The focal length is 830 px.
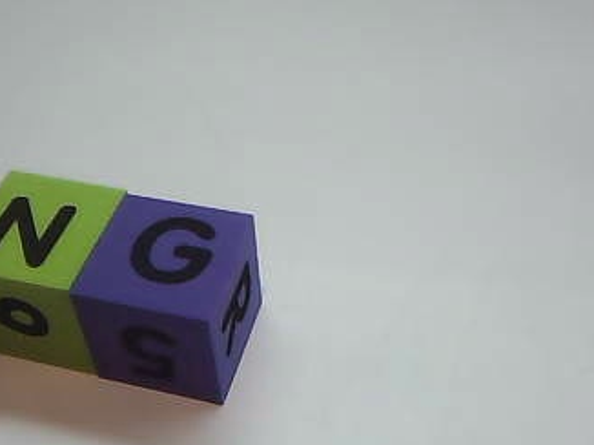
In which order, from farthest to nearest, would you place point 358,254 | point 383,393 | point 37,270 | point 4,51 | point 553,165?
point 4,51
point 553,165
point 358,254
point 383,393
point 37,270

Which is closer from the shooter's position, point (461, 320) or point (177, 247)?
point (177, 247)

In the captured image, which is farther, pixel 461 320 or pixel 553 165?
pixel 553 165

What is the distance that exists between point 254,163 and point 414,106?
0.087m

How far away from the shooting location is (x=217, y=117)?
0.415 meters

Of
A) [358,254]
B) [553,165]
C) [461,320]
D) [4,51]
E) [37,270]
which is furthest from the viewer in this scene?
[4,51]

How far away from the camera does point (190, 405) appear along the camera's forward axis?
298 millimetres

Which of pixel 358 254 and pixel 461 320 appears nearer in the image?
pixel 461 320

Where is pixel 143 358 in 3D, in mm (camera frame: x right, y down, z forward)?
(-55, 48, 290)

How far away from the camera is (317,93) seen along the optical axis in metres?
0.425

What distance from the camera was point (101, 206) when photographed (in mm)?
301

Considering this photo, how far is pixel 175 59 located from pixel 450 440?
0.262 m

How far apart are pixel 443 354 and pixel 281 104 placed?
166mm

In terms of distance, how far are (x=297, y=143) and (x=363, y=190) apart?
4.5 cm

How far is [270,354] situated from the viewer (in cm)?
31.3

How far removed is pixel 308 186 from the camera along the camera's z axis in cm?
37.7

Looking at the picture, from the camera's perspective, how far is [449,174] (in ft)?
1.247

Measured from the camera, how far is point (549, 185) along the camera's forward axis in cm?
37.3

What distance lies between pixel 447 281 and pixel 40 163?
200 millimetres

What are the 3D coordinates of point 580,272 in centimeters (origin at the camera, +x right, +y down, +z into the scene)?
(11.3, 2.0, 33.7)

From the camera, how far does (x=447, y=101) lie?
1.370ft

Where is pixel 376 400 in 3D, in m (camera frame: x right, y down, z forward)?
(0.029, 0.064, 0.298)

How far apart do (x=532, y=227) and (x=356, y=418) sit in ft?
0.397
